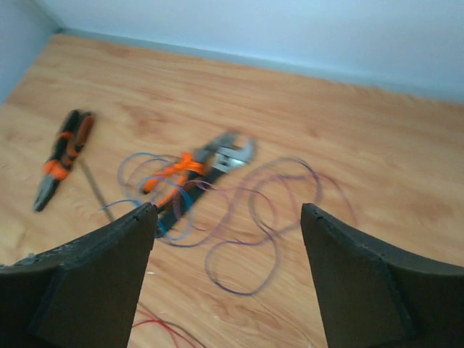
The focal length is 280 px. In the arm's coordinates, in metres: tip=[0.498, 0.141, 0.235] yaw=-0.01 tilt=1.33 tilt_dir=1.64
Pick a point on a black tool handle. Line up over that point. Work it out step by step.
Black tool handle: at (168, 220)
Where the gripper would land: (279, 263)
Error right in the picture ~ -0.149 m
Error up in the picture ~ 0.063 m
Picture right, in the arm's axes = (cos(yaw), sin(yaw)) = (cos(-0.01), sin(-0.01)) = (1.000, -0.010)
Picture up, in the arm's axes = (-sin(yaw), cos(yaw)) = (0.010, 1.000)
Move = error right * picture right + error up * picture up = -0.149 * (1.000, -0.010) + 0.063 * (0.010, 1.000) = (-0.148, 0.064) m
Goal = tip + move = (0.498, 0.141) + (-0.148, 0.064) = (0.350, 0.205) m
Length of the move = sqrt((-0.148)**2 + 0.064**2) = 0.161 m
Lined up before the move (within 0.02 m)? 0.161 >= 0.02, so no
